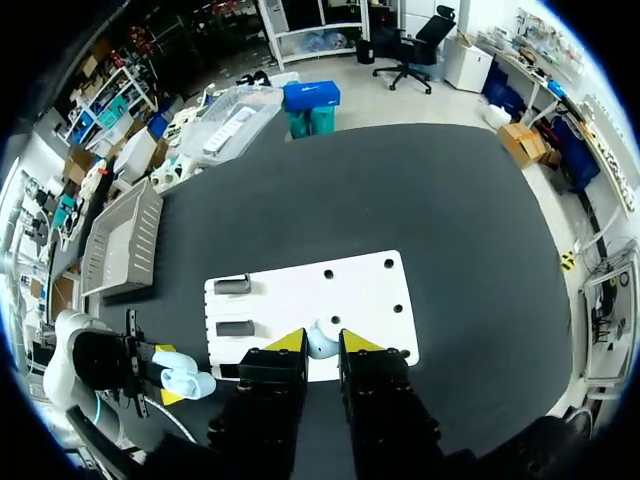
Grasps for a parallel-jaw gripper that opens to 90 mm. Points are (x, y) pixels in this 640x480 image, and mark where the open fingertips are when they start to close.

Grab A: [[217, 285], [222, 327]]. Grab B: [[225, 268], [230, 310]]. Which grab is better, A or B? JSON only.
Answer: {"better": "B", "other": "blocked"}

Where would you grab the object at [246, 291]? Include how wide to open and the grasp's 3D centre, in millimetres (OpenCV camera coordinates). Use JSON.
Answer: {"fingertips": [[238, 273], [239, 302]], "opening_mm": 42, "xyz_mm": [-123, 53, 282]}

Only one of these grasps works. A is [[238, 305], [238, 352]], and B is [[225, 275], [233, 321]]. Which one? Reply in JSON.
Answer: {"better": "A", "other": "finger_hits_object"}

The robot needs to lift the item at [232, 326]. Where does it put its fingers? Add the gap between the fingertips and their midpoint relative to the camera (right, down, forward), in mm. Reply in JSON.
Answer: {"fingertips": [[241, 313], [243, 343]], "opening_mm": 42, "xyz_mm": [-113, 107, 261]}

